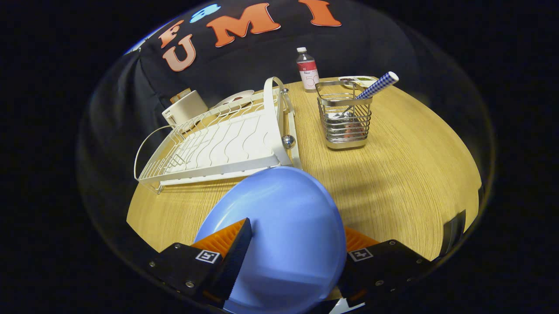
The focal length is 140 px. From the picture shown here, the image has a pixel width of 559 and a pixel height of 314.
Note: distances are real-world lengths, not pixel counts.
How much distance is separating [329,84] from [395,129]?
0.521 feet

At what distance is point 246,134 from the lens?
11.76 inches

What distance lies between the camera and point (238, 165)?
15.5 centimetres

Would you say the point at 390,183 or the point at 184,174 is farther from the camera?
the point at 184,174

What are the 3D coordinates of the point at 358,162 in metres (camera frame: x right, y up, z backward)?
(0.108, 0.000, -0.188)

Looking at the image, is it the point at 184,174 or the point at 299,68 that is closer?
the point at 184,174

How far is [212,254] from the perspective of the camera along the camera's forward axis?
61mm

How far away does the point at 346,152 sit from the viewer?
0.205 m

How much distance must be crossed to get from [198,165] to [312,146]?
0.812 ft

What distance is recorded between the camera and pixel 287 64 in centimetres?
51.3

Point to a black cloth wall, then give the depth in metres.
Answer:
[244, 65], 0.519 metres

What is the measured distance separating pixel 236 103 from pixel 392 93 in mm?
480

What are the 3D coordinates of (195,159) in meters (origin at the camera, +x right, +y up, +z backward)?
(-0.214, 0.008, -0.302)

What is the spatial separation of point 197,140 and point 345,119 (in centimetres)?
39.1

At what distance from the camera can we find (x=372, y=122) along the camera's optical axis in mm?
237

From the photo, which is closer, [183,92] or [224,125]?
[224,125]

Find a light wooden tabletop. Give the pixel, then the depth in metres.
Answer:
(405, 161), 0.161 metres

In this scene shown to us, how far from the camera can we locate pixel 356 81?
379 millimetres

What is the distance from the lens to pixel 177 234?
0.176 meters
